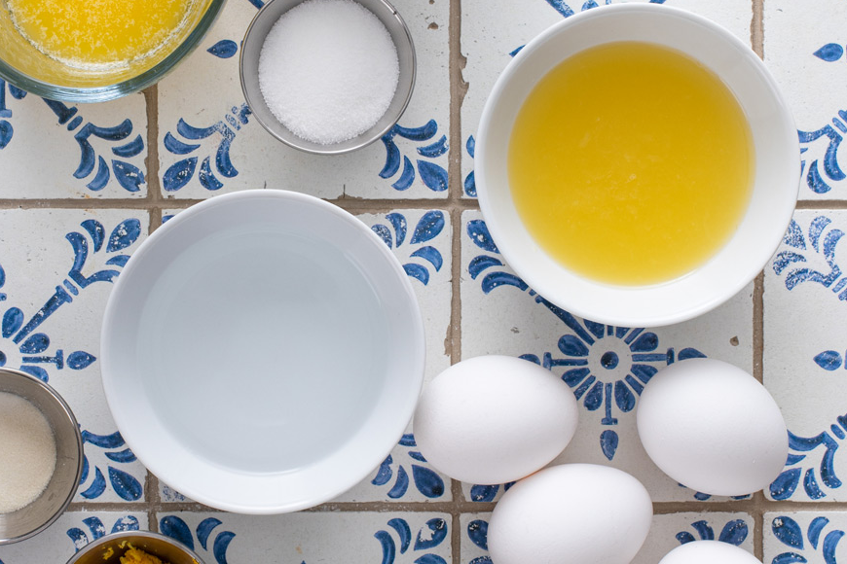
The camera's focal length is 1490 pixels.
The distance separating the white bowl of lemon juice located at (636, 163) and the point at (259, 453) is roughly 160mm.
The estimated depth of the white bowl of lemon juice located at (636, 163) from the camera is 496mm.
The point at (282, 273) and the point at (612, 277) sit about 110mm from each other.
From where the picture was taken, the point at (259, 453) is about 504mm away.
From the lens, the point at (612, 277) is about 495mm away.
The z-distance from the camera to the point at (282, 273) is 504mm.
From where the picture was taken, the point at (328, 334) is about 505mm away.
